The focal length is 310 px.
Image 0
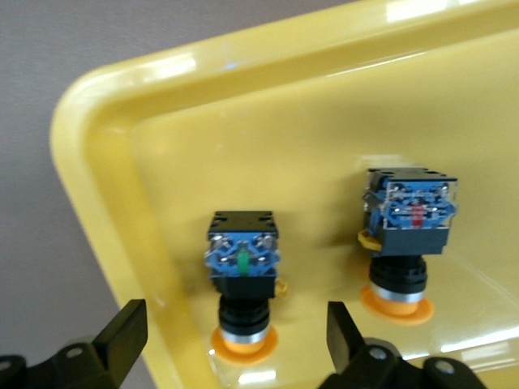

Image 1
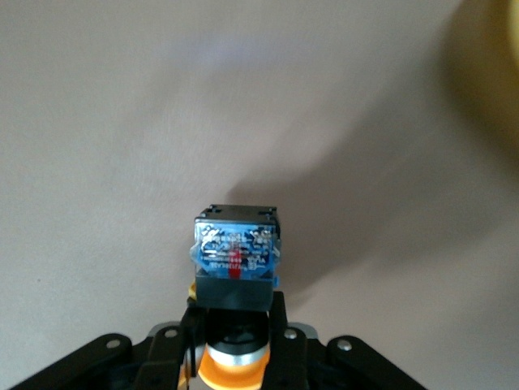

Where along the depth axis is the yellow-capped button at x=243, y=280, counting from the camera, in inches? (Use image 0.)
Around 6 inches.
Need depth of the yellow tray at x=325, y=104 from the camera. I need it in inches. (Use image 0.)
6 inches, roughly.
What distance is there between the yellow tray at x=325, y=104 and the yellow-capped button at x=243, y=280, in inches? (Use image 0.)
About 4 inches apart.
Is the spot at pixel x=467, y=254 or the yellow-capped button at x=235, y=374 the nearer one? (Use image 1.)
That's the yellow-capped button at x=235, y=374.
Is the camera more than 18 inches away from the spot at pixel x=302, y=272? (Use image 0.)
No
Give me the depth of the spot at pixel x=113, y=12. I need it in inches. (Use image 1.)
The spot at pixel x=113, y=12 sits about 6 inches away.
